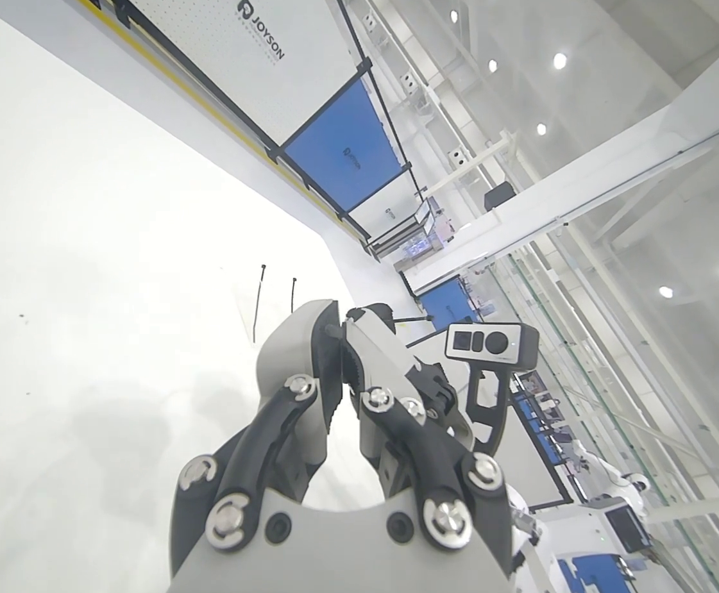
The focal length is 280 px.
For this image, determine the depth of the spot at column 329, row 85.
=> 77.4 in.
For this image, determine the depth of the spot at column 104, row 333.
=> 7.6 in.
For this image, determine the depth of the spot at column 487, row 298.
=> 165.7 in.
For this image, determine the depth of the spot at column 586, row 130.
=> 123.4 in.
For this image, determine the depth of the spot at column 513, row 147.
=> 148.7 in.
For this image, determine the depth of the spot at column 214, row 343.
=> 11.0 in.
